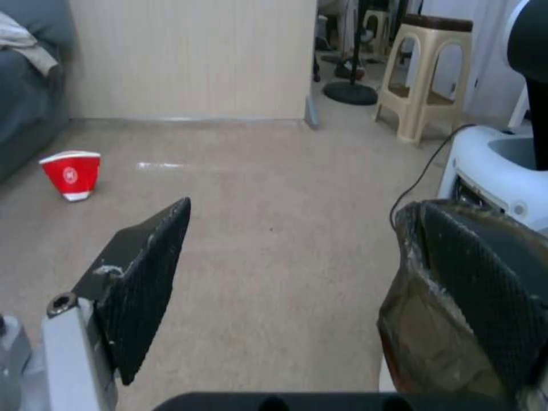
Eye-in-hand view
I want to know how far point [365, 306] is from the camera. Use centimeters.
Approx. 66cm.
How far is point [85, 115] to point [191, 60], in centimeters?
Approx. 55cm.
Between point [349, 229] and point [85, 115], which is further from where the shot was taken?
Point [85, 115].
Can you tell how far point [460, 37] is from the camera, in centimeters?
Approx. 128cm.
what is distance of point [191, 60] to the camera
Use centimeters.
Approx. 133cm.
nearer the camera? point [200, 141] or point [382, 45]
Point [200, 141].
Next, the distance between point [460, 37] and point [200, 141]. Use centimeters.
Approx. 125cm.
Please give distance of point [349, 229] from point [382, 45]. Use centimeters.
Approx. 307cm.
